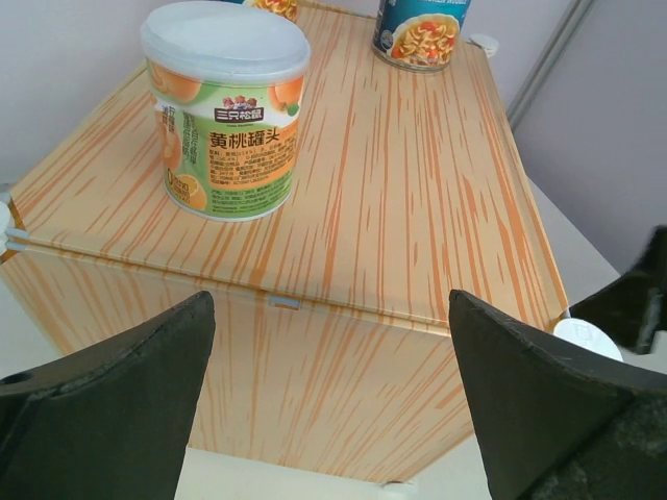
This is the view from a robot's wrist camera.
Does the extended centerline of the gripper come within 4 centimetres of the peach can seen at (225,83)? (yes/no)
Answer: No
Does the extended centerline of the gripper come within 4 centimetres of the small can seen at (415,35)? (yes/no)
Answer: No
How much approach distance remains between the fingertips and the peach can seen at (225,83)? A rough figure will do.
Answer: Approx. 8 centimetres
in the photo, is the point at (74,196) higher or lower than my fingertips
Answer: Higher
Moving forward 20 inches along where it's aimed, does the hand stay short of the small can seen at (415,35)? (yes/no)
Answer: No
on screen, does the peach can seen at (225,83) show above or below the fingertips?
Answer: Above
